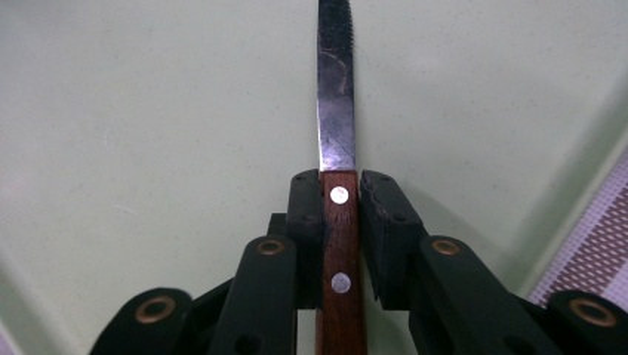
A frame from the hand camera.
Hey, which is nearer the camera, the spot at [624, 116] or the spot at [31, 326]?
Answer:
the spot at [624, 116]
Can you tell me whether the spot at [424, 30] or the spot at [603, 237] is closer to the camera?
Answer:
the spot at [603, 237]
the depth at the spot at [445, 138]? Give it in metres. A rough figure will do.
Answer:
0.11 m
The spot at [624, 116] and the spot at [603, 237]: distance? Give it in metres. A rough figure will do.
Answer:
0.04 m
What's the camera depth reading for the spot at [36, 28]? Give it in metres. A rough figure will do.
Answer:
0.19 m
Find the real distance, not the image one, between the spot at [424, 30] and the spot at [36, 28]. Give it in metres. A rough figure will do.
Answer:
0.22 m
